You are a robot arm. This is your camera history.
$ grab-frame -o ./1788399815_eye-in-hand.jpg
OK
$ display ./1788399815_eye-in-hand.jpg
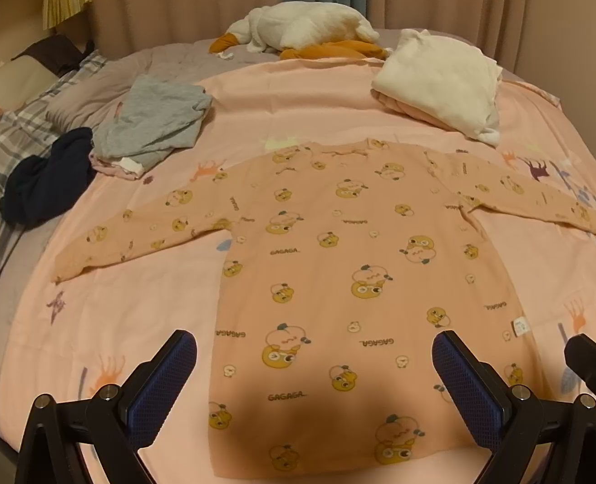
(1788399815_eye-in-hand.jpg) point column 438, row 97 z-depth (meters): 0.45
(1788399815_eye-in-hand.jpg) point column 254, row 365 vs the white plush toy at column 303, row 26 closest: point column 254, row 365
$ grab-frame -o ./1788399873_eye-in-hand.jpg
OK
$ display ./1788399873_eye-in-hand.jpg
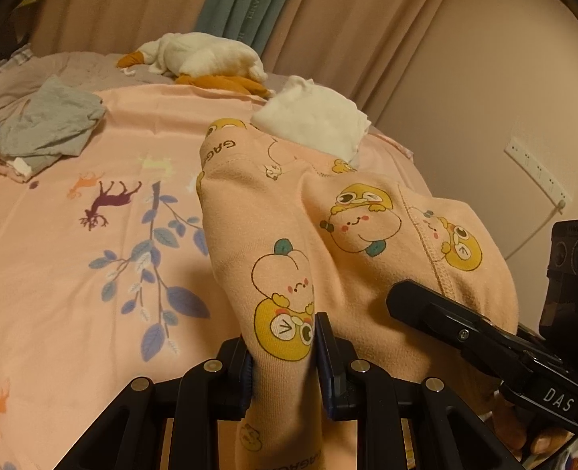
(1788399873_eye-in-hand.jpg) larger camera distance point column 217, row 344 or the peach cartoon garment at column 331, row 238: point column 217, row 344
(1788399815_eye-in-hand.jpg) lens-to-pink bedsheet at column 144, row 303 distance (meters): 0.29
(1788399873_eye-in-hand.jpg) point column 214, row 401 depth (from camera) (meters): 0.06
